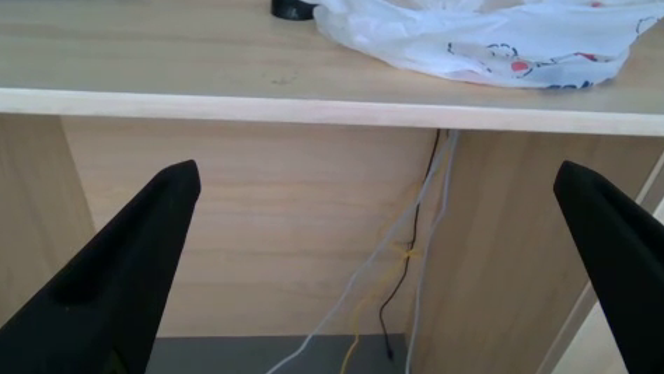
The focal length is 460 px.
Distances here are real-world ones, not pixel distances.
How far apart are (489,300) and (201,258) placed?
0.647 meters

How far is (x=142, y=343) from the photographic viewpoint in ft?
0.305

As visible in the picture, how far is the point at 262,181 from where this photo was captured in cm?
91.3

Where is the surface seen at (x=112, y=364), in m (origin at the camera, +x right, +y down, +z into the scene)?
(-0.039, 0.031, 0.080)

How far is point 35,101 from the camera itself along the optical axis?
35.7 centimetres

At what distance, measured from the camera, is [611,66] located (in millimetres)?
368

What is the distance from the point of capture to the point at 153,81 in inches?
14.35

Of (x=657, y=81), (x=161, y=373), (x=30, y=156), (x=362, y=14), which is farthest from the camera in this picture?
(x=161, y=373)

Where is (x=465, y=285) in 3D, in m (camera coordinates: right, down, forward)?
(0.240, 0.175, 0.797)

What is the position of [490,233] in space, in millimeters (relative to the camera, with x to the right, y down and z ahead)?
(250, 72, 699)

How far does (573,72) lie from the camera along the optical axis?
366 mm

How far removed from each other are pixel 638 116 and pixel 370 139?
0.527m

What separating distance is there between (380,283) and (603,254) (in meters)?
1.028

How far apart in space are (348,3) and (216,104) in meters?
0.131

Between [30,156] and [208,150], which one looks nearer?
[30,156]

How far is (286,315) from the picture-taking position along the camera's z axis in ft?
3.902

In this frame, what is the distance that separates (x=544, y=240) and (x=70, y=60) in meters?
0.547

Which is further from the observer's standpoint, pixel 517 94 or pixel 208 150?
pixel 208 150

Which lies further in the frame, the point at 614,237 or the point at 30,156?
the point at 30,156

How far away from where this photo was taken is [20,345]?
0.070 metres

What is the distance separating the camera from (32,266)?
73.1cm

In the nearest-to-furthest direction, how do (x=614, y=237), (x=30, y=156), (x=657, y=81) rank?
(x=614, y=237) < (x=657, y=81) < (x=30, y=156)

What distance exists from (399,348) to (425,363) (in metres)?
0.145
